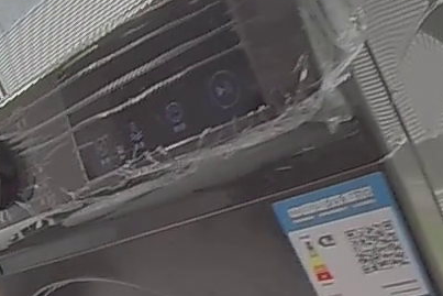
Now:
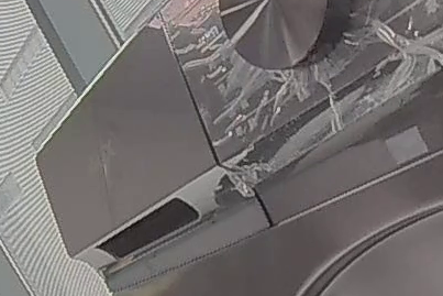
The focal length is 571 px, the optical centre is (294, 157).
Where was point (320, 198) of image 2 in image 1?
[23, 265]
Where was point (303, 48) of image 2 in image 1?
out of view
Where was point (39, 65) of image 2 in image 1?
out of view
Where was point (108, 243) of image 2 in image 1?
out of view
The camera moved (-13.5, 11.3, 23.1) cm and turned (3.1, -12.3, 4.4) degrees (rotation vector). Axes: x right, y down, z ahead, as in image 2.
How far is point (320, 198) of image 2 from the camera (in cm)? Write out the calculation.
In image 1: (23, 265)
Lens distortion: too large to triangulate
Depth ≈ 25.3 cm
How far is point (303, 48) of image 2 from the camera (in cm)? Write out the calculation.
In image 1: out of view, so can't triangulate
Depth ≈ 20.7 cm
